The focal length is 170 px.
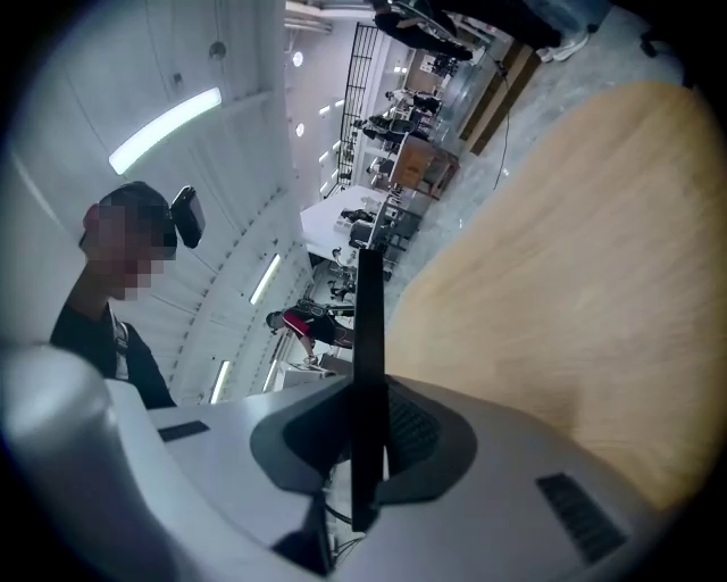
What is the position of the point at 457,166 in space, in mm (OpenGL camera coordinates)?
(1089, 1540, -1680)

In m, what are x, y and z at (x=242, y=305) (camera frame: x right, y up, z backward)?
(-2.550, -0.263, -3.021)

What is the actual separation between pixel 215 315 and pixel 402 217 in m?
3.715

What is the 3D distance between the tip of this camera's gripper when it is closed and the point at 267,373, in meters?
5.482

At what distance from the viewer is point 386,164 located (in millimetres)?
2779

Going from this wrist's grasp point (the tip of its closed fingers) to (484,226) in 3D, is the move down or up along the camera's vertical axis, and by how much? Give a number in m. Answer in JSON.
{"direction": "up", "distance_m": 0.184}

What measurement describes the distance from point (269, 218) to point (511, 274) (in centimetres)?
361.3

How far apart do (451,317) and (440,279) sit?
0.136 meters

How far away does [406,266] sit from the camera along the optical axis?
2.802 m

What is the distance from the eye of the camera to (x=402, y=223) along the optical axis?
10.088 ft

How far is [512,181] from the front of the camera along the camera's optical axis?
0.726ft

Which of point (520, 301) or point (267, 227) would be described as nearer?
point (520, 301)

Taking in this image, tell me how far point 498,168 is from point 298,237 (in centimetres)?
417.9

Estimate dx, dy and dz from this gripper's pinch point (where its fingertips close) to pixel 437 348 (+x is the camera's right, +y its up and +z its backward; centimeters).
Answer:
(15.2, -6.4, -22.7)

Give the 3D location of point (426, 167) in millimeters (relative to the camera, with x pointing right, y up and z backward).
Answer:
(721, 1540, -1785)

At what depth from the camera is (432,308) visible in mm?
421

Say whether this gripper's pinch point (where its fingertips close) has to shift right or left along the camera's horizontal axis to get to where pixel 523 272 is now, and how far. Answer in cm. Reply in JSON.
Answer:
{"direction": "right", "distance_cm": 21.3}

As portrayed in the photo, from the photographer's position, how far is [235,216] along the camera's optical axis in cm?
210.6

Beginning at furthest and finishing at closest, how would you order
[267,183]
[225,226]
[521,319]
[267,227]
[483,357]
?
[267,227] > [267,183] > [225,226] > [483,357] > [521,319]

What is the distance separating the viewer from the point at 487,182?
3.310 feet

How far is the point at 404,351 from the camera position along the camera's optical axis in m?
0.499

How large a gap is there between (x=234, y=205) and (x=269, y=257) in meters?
1.577

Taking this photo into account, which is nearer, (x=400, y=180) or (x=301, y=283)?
(x=400, y=180)

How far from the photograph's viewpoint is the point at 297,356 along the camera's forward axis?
14.846 feet

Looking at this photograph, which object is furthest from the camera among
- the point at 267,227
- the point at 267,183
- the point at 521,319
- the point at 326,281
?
the point at 326,281

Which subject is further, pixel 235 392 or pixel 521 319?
pixel 235 392

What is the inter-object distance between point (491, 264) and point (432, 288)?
21.4cm
